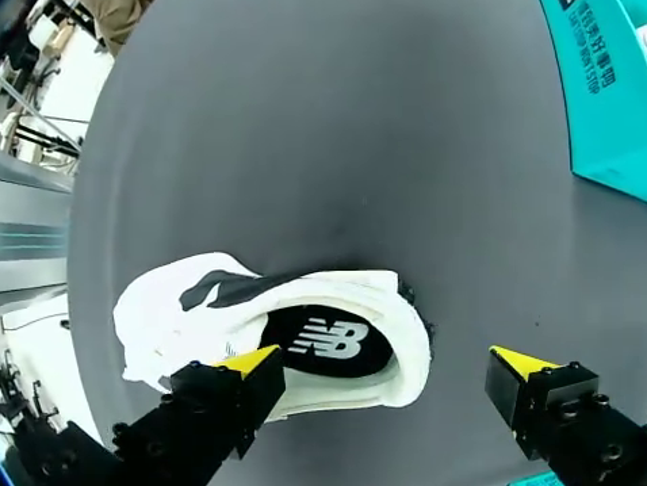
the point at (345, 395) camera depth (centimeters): 17
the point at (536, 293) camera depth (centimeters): 22
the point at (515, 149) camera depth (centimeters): 22
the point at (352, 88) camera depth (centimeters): 25
